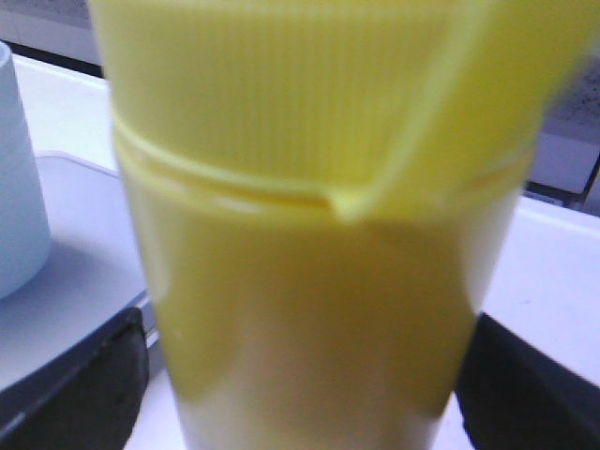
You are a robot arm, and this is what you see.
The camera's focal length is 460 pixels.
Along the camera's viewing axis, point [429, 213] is eleven centimetres out.
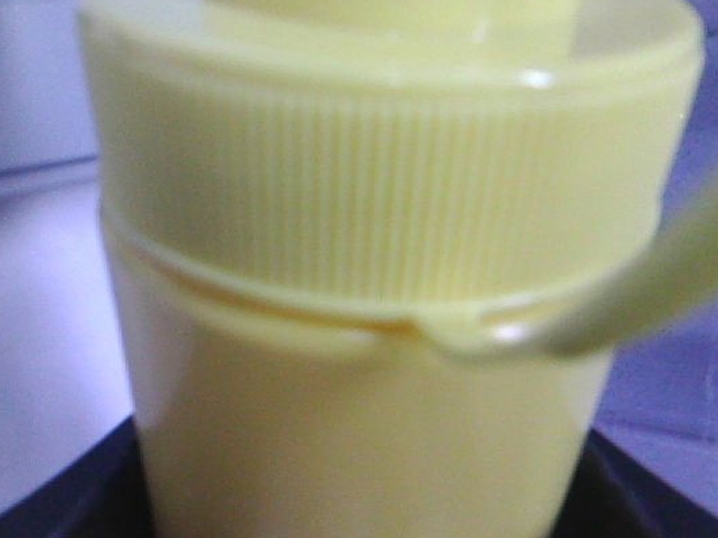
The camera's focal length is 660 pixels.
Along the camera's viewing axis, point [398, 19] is seven centimetres out.
